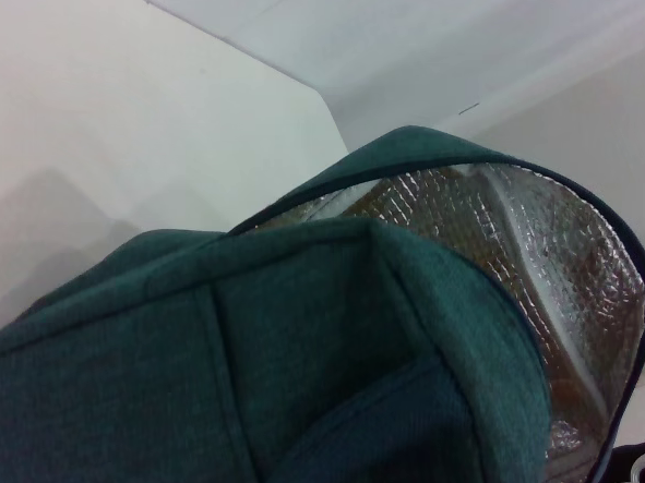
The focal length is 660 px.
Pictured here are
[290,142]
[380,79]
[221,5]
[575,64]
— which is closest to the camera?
[221,5]

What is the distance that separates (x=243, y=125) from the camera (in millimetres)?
555

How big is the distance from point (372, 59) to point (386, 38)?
0.144 ft

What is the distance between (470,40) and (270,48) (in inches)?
12.93

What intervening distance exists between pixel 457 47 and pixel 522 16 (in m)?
0.087

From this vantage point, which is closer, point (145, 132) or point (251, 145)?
point (145, 132)

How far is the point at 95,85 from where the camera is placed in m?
0.377

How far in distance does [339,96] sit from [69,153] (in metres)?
0.570

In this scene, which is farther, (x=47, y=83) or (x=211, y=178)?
(x=211, y=178)

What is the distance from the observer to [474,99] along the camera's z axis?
1126 mm

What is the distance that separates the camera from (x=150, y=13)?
48.7cm

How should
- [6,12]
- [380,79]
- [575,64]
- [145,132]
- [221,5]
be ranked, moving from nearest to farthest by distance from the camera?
[6,12], [145,132], [221,5], [380,79], [575,64]

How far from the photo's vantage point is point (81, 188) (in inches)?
12.74

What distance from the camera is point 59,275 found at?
0.284m

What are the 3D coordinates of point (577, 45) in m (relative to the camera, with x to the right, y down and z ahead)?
(0.406, -0.313, 1.069)

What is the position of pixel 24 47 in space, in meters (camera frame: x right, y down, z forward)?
(-0.148, -0.097, 0.333)

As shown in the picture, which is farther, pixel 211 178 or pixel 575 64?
pixel 575 64

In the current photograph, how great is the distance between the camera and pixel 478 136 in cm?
133.9

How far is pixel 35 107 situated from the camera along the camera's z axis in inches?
12.62

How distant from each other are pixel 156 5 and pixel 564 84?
0.959m

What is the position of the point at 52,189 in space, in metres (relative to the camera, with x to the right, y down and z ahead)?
(-0.123, -0.024, 0.305)

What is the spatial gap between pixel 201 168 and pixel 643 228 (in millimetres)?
1130

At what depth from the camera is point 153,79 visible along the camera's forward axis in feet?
1.461
